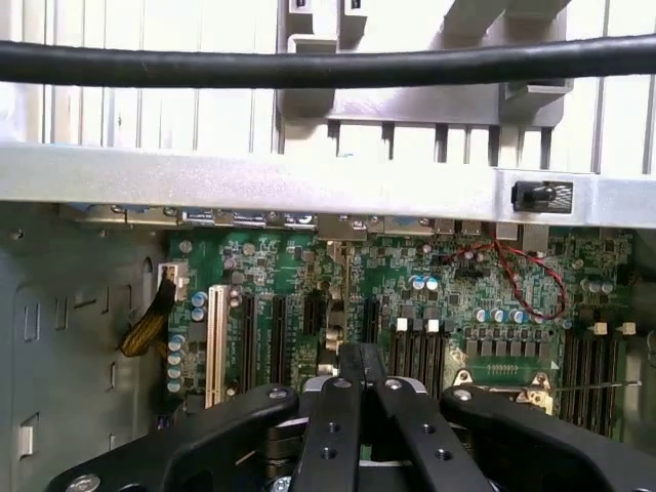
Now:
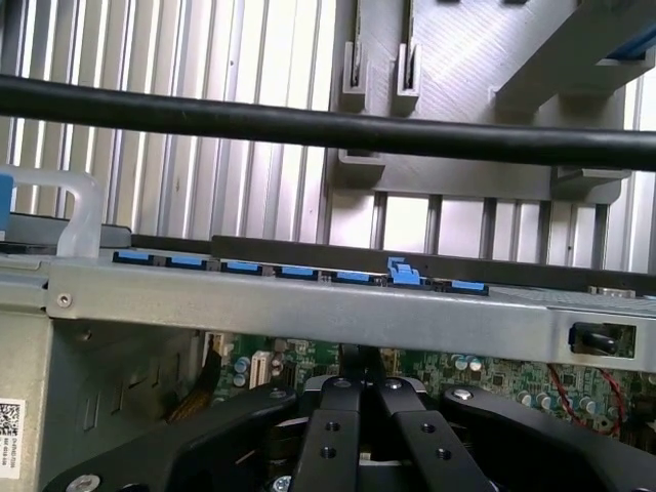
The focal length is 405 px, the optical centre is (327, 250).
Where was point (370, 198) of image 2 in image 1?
[323, 127]
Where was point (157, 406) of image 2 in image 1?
[109, 335]
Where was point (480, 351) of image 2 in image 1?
[428, 212]
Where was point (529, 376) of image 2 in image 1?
[483, 293]
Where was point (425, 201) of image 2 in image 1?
[378, 129]
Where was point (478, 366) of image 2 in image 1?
[434, 285]
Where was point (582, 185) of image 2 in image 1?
[528, 106]
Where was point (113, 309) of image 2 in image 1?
[42, 187]
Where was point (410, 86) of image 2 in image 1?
[358, 6]
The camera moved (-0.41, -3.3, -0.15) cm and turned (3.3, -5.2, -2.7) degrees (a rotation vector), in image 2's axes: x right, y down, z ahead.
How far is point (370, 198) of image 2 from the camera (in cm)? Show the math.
Same point in image 1: (323, 127)
Lens distortion: small
With the camera's turn undone = (323, 127) rotated by (-3.3, 5.2, 2.7) degrees = (365, 152)
Shift in y = 152 - 198 = -46 px
Pixels from centre = 152 - 250 = -98 px
Depth = (focal length * move down - pixels from centre * move ahead) / shift = (405 * (-3.3) - (-98) * (-0.15)) / (-46) = (-1336.5 - 14.7) / (-46) = -1351.2 / (-46) = 29.4 cm
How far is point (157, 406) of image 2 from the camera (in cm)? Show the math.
Same point in image 1: (109, 335)
Lens distortion: small
With the camera's turn undone = (109, 335) rotated by (-3.3, 5.2, 2.7) degrees = (148, 346)
Shift in y = 346 - 406 = -60 px
Pixels from centre = 346 - 250 = 96 px
Depth = (focal length * move down - pixels from centre * move ahead) / shift = (405 * (-3.3) - 96 * (-0.15)) / (-60) = (-1336.5 - (-14.4)) / (-60) = -1322.1 / (-60) = 22.0 cm
